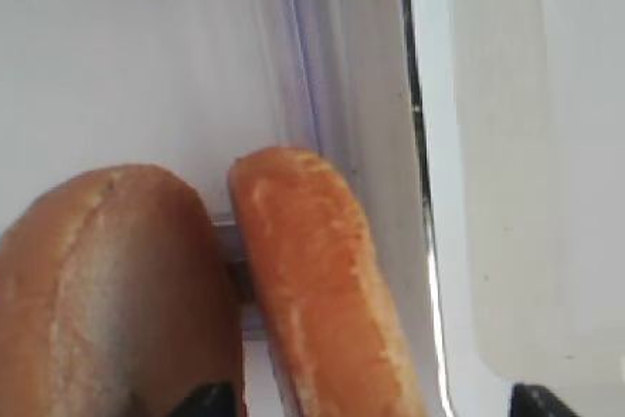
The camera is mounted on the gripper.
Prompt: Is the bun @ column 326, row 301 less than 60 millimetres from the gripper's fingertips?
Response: yes

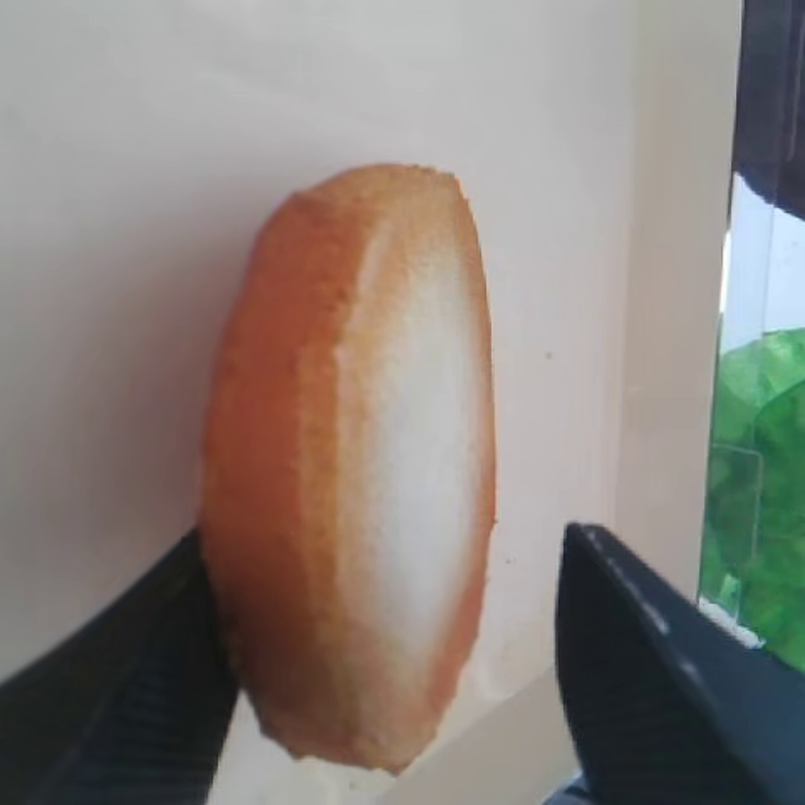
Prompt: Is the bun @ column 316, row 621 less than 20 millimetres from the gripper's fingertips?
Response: no

